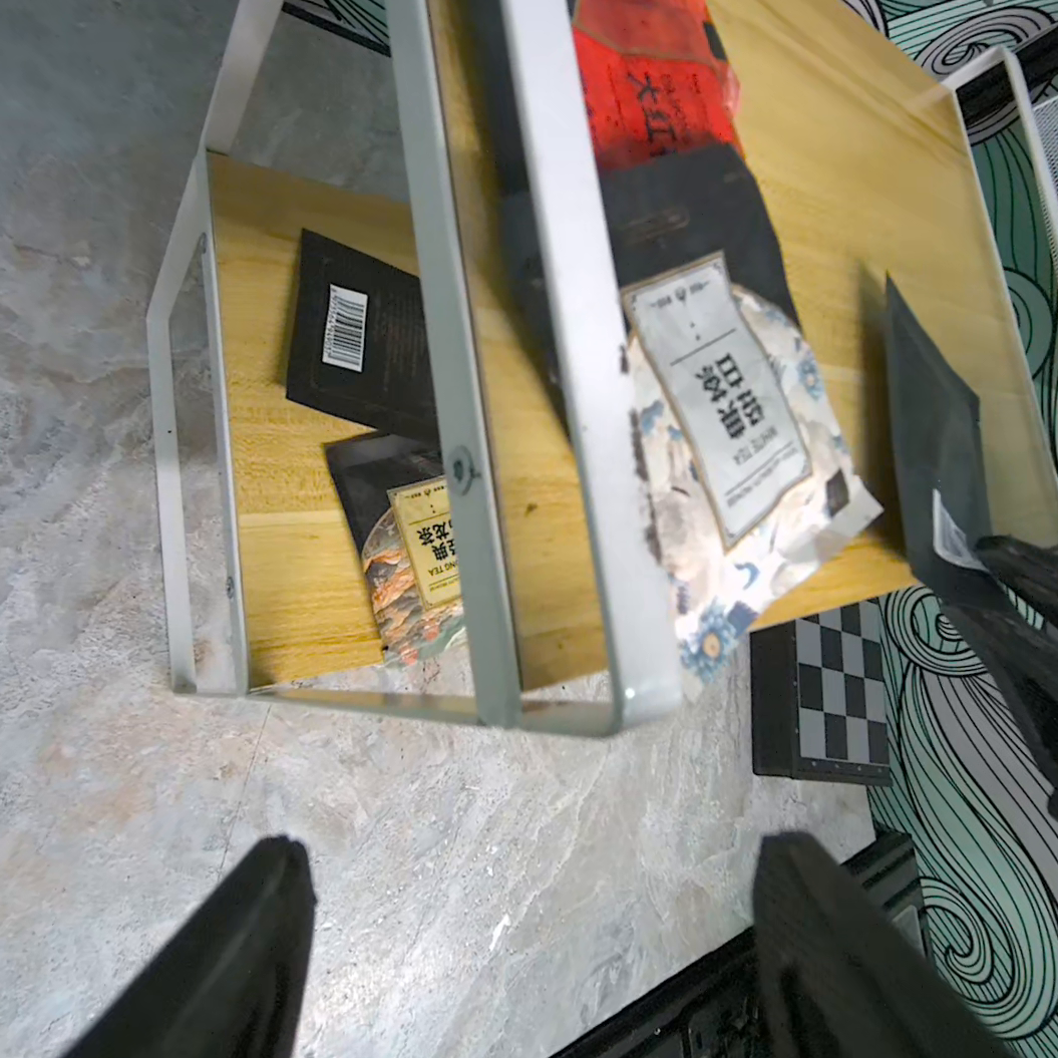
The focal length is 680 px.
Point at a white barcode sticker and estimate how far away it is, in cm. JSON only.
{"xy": [343, 345], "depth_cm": 28.3}
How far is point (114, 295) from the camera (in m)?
0.386
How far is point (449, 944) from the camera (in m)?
0.427
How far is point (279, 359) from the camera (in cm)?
27.0
